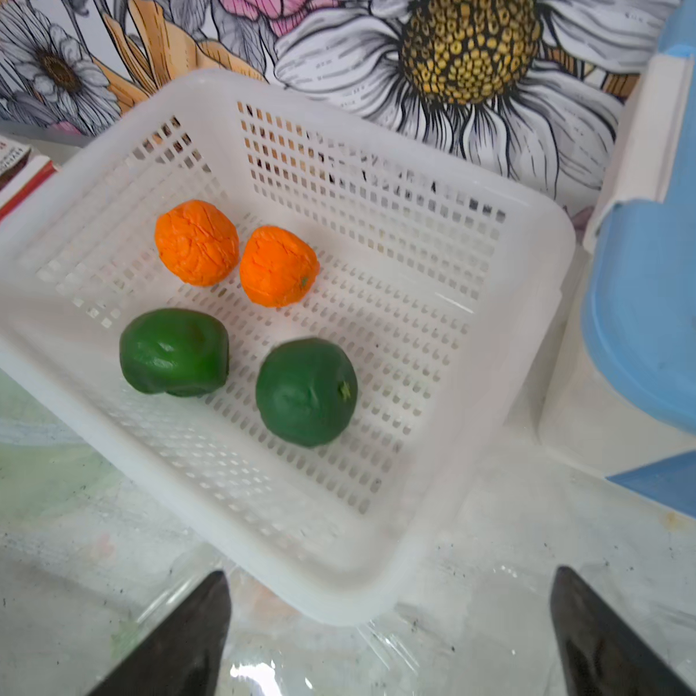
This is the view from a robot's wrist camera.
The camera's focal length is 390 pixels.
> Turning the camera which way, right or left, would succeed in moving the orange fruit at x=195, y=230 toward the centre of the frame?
left
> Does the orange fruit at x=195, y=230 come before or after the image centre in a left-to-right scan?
before
